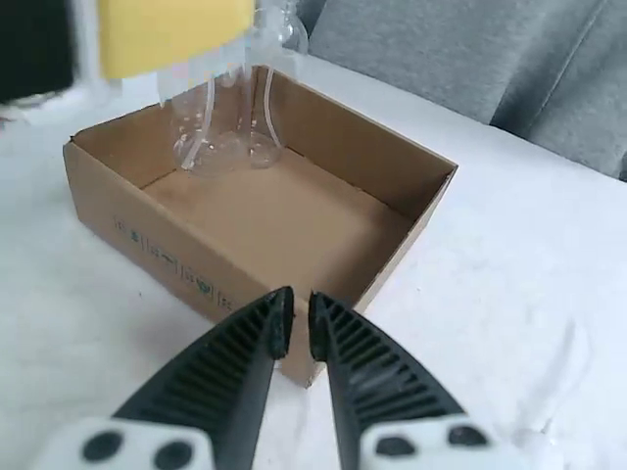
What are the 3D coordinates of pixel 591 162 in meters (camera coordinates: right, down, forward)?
(0.272, -0.074, 0.448)

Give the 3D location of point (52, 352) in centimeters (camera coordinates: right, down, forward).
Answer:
(-12.4, 5.4, 20.5)

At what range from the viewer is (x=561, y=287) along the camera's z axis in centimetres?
32.4

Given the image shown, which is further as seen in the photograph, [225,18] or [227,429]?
[225,18]

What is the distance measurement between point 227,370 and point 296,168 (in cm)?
26.2

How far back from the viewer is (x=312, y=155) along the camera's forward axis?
0.350 meters

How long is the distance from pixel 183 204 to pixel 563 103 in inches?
14.85

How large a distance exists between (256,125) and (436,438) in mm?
296

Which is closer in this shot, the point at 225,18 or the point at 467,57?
the point at 225,18

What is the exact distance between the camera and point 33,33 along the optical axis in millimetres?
103

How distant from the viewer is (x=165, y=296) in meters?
0.240

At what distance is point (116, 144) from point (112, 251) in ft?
0.202

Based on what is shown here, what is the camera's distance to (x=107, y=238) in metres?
0.251

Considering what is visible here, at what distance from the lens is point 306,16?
484mm

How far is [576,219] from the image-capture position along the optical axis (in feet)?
1.265

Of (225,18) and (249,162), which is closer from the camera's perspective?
(225,18)

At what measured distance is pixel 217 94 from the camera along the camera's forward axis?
295mm

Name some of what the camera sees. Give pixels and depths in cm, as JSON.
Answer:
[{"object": "box", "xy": [333, 158], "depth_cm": 33.9}]
